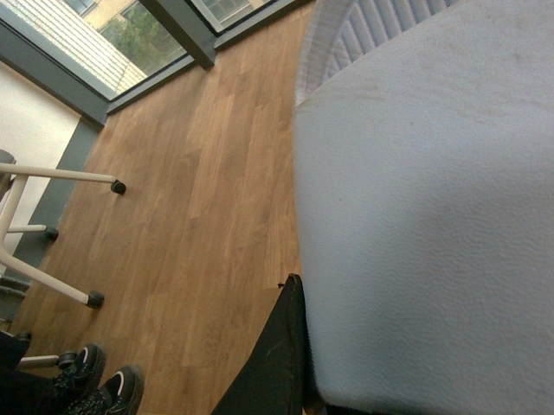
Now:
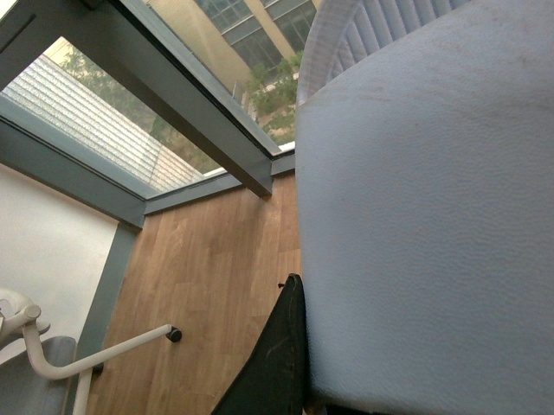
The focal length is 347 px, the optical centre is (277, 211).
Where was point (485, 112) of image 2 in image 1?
moved
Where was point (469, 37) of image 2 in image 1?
moved
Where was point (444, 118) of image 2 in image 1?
moved
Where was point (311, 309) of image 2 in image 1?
on the gripper
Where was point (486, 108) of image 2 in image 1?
moved
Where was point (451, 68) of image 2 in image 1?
moved
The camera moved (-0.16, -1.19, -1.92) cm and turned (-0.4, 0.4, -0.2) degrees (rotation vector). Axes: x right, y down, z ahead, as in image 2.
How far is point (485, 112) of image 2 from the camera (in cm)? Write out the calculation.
Match in image 1: it moved, so can't triangulate
Depth by eye ≈ 6.3 cm
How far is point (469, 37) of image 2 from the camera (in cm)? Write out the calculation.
Match in image 1: it moved, so can't triangulate
Depth by eye ≈ 6.6 cm
